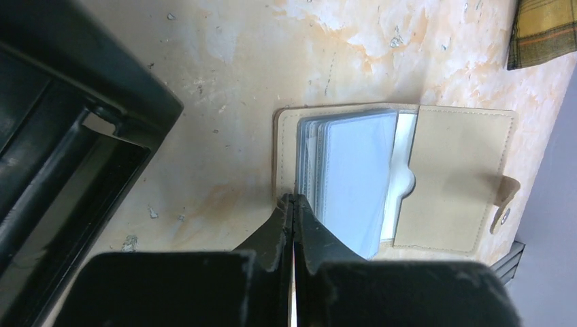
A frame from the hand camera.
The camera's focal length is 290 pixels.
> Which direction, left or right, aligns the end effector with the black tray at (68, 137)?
Left
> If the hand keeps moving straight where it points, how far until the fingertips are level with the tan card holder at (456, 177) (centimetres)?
~3.3 centimetres
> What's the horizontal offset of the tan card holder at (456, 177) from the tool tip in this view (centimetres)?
10.5 centimetres to the right
